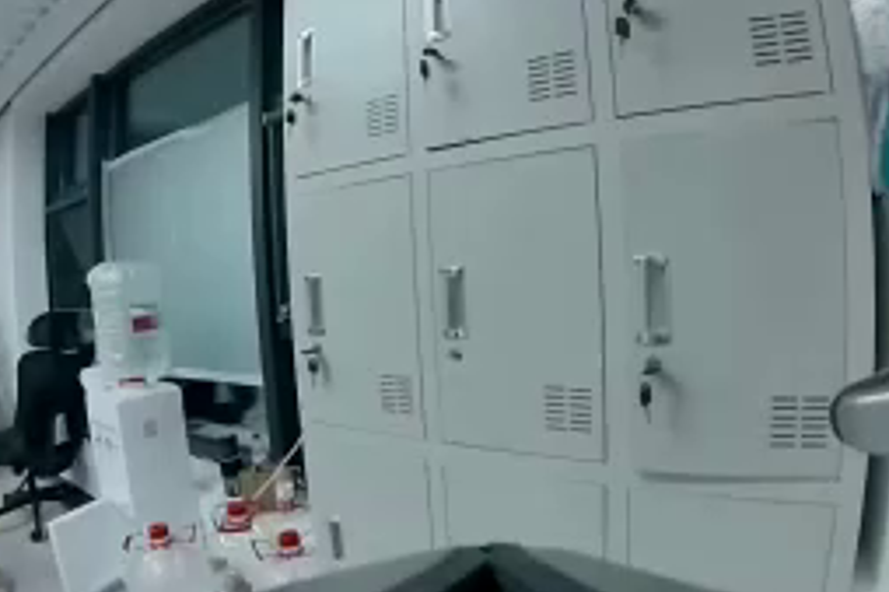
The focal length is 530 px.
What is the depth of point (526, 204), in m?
0.709
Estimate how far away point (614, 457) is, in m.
0.669
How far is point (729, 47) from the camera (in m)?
0.570
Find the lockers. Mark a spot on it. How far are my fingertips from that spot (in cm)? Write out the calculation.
Where the fingertips would meet: pixel (521, 539), depth ~ 11.0 cm
Lockers: pixel (551, 278), depth ~ 69.8 cm
Ahead = object depth - fingertip depth = 69.8 - 11.0 = 58.8 cm
Right of the fingertips ~ 8.0 cm
Down from the fingertips ~ -7.7 cm
Total distance = sqrt(ahead**2 + right**2 + down**2) = sqrt(58.8**2 + 8.0**2 + (-7.7)**2) = 59.8 cm
